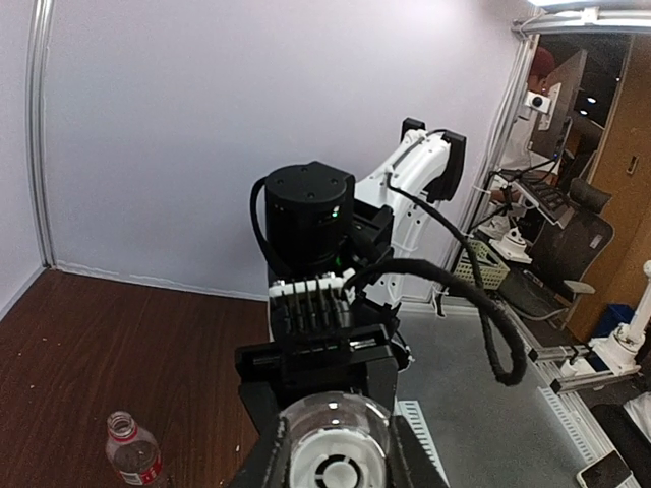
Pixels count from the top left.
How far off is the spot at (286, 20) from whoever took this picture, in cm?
About 52.9 cm
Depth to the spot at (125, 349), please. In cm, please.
About 51.6 cm
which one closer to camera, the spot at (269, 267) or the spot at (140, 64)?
The spot at (269, 267)
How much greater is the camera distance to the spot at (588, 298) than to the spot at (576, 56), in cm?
About 174.6 cm
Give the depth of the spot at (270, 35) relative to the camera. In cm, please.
About 53.8 cm
